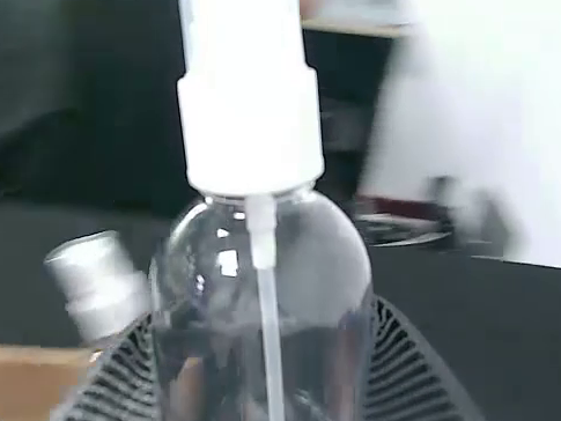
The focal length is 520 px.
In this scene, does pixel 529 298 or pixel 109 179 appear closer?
pixel 529 298

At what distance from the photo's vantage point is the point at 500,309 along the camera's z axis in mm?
403

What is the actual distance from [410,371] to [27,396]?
0.283 m

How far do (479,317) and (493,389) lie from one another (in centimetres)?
6.5

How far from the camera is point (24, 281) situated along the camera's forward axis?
39.6 centimetres

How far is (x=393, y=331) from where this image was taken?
4.15 inches

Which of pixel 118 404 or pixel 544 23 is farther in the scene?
pixel 544 23

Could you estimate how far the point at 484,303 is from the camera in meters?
0.406

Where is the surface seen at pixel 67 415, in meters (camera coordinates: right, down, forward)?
(-0.034, 0.033, 0.086)

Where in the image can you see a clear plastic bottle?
[266,289]

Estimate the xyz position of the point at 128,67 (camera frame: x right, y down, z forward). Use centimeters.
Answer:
(-19.0, -18.0, 66.9)

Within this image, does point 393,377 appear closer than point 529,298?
Yes

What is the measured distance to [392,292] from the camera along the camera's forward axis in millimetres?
411

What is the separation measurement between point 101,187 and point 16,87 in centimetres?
16.9

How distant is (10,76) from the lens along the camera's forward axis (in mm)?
641

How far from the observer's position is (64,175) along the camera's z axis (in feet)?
2.371

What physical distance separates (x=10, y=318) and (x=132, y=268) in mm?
88

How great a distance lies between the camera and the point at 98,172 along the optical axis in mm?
739
